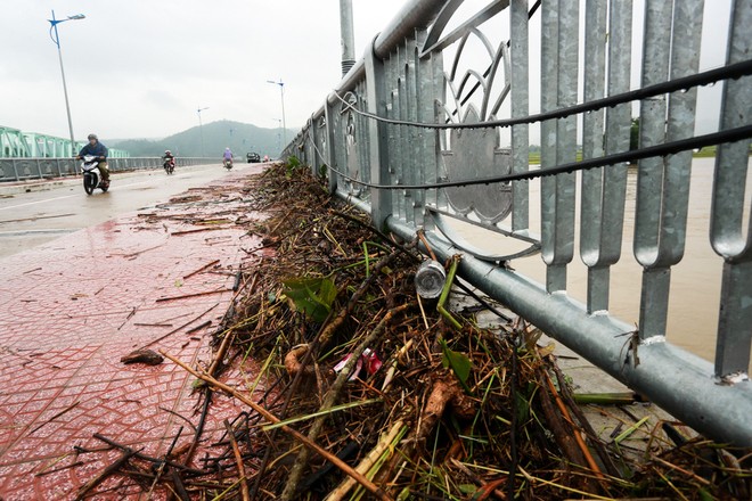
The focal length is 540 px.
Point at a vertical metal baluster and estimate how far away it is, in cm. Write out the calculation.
Location: (423, 134)
Opposite edges: (423, 30), (423, 226)
Apparent span = 226 - 30 = 196 px
Physical span ≈ 76.8 cm
Distance from the camera = focal length · physical span / apparent span = 540 · 76.8 / 196 = 211.6 cm
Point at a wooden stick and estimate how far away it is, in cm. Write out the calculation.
Location: (575, 433)
Opposite edges: (544, 371), (602, 481)
Apparent span = √((602 - 544)² + (481 - 371)²) = 124 px
Physical span ≈ 29.0 cm
Distance from the camera = focal length · physical span / apparent span = 540 · 29.0 / 124 = 126.3 cm
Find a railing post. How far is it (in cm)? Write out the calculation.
Location: (377, 139)
Opposite edges: (370, 50), (379, 228)
Apparent span = √((379 - 370)² + (228 - 50)²) = 178 px
Physical span ≈ 87.0 cm
Distance from the camera = focal length · physical span / apparent span = 540 · 87.0 / 178 = 263.9 cm
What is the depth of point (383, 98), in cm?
261.0
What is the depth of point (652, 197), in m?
1.23
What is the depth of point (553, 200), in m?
1.44
